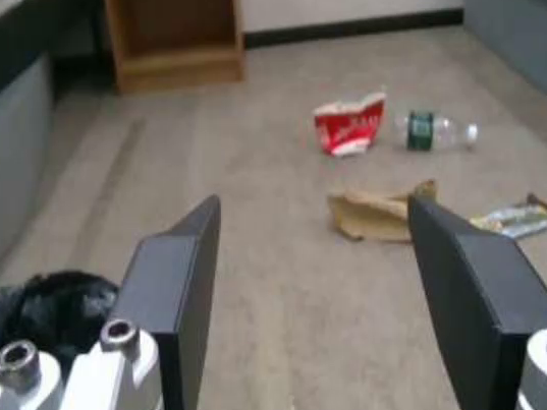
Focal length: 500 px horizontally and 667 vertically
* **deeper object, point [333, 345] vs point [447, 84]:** point [447, 84]
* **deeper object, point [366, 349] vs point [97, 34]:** point [97, 34]
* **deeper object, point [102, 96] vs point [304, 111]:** point [102, 96]
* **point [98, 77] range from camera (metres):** 1.77
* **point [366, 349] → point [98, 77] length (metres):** 1.42
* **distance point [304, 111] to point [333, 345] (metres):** 0.76
